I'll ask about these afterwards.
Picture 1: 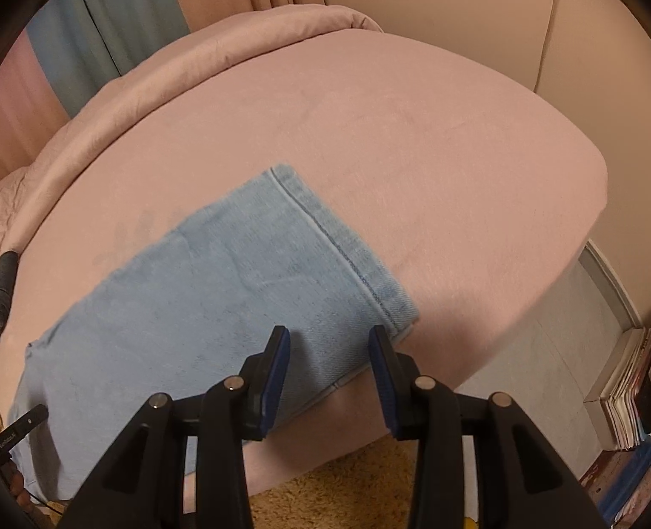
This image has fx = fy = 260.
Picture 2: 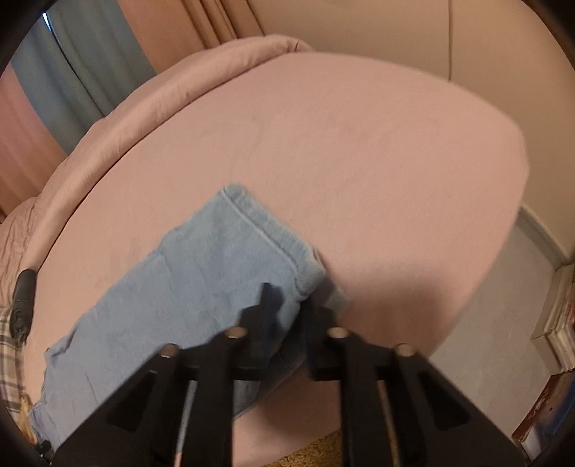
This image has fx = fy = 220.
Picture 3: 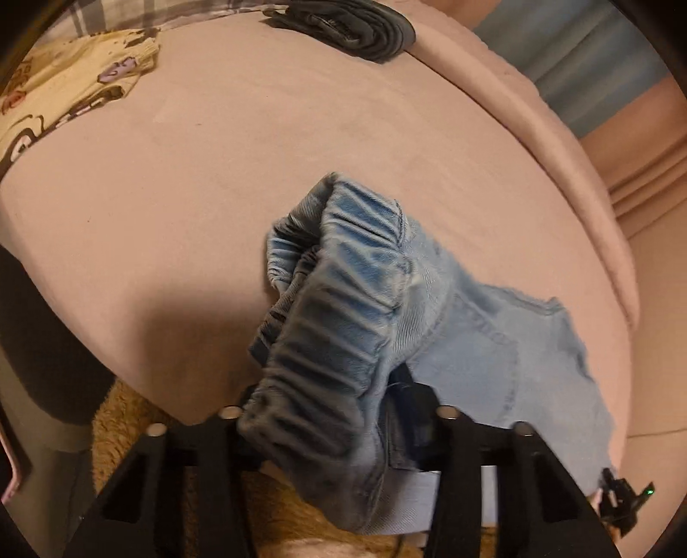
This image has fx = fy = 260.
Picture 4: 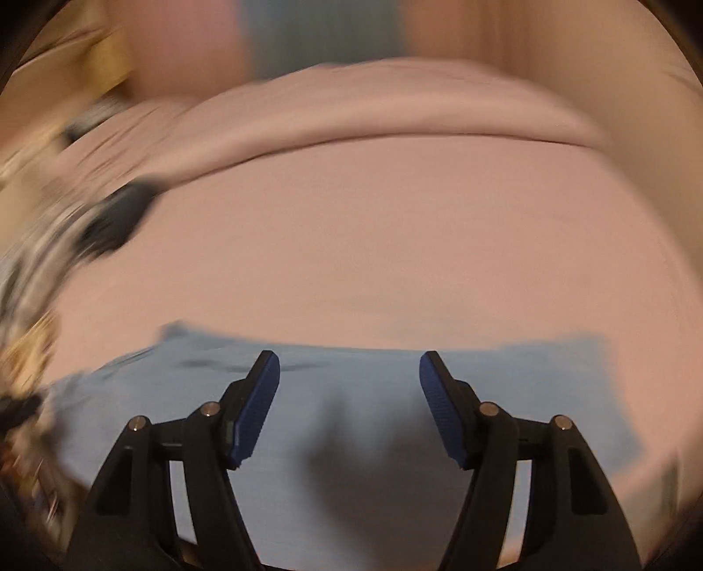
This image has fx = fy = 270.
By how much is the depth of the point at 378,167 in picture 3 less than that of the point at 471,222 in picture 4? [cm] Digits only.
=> 9.5
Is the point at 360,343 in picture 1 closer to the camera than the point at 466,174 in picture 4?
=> Yep.
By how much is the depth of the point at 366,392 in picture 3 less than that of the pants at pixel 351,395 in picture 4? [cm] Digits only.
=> 11.1
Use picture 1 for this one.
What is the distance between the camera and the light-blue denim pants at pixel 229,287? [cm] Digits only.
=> 15.9
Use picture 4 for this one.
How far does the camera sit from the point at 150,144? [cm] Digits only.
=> 74.3
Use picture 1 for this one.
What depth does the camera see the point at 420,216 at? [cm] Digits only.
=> 16.6
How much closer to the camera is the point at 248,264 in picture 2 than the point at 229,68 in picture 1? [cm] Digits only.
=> 29.8
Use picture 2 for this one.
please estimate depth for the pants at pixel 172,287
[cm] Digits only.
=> 16.9
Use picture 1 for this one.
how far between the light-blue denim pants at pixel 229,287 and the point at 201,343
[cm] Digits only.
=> 4.0
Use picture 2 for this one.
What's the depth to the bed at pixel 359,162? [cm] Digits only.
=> 19.1
